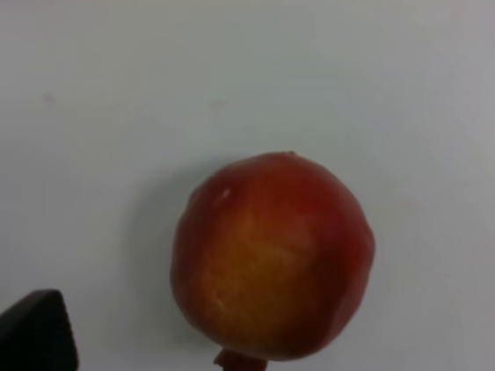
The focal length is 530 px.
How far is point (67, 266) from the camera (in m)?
0.248
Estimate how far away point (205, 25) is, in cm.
24.7
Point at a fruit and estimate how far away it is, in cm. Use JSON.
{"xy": [272, 257], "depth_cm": 17.3}
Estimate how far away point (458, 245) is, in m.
0.233
